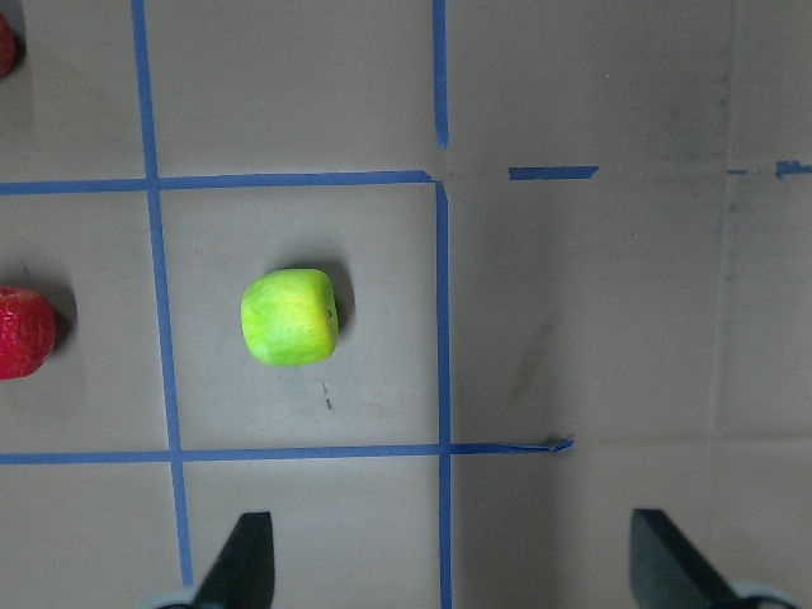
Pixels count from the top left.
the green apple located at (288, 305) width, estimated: 72 millimeters
